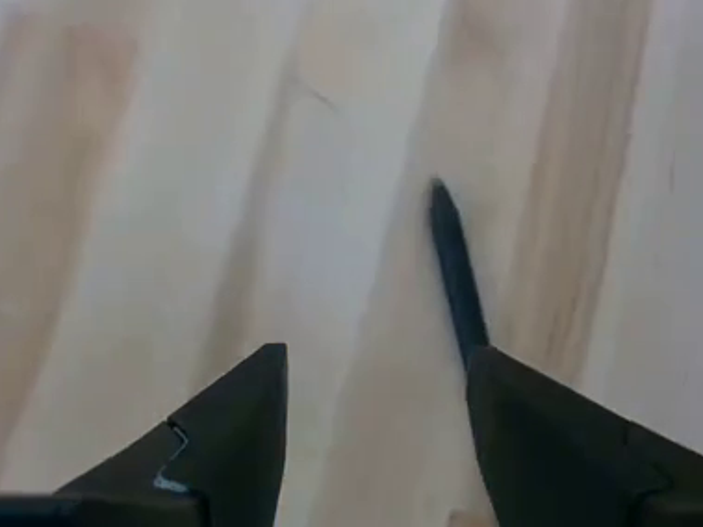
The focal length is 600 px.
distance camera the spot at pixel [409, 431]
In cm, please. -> About 19.4 cm.
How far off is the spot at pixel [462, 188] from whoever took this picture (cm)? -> About 20.5 cm.
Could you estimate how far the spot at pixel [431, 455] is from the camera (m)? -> About 0.195 m.
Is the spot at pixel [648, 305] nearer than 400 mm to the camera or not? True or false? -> True.
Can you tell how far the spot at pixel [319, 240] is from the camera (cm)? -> About 19.4 cm.
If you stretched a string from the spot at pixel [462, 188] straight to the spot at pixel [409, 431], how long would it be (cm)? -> About 8.2 cm.
